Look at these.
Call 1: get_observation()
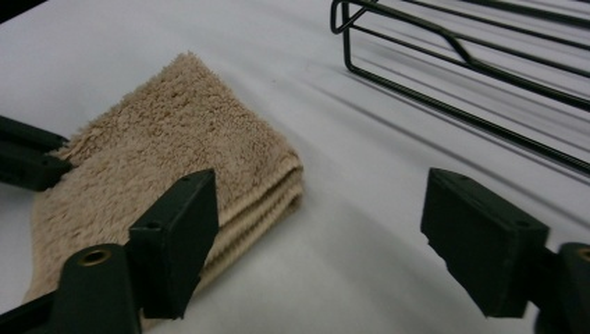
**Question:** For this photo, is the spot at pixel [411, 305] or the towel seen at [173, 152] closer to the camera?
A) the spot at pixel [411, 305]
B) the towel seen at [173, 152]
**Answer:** A

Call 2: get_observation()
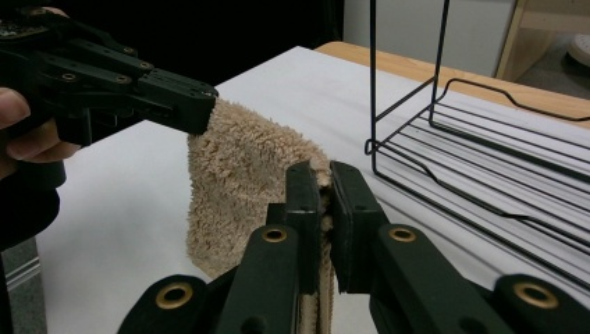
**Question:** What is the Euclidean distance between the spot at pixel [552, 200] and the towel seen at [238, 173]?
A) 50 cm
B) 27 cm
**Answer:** B

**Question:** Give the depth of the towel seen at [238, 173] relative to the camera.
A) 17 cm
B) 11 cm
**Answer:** A

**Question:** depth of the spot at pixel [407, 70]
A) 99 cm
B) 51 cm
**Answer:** B

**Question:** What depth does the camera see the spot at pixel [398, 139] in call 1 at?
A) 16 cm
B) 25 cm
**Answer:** A

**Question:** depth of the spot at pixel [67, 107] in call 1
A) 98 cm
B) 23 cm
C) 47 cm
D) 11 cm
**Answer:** B

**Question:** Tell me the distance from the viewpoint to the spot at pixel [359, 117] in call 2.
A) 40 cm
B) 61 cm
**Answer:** A

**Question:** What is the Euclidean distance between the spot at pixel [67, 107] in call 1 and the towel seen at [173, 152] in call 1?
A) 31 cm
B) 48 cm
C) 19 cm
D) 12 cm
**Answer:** D

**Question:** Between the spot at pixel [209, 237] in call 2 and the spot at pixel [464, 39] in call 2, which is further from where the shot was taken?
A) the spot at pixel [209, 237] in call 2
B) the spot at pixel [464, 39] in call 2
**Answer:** B

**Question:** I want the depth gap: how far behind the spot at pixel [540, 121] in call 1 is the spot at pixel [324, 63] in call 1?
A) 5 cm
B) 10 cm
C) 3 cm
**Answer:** A

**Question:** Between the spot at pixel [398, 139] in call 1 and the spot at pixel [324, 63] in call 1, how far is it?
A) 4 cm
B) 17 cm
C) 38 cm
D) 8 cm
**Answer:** D

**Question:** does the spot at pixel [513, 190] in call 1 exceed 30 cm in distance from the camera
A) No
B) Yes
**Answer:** A

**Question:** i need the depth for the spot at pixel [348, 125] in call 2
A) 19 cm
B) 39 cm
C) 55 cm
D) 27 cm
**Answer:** B

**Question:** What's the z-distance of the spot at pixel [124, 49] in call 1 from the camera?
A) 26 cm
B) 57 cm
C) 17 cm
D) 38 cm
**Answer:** A

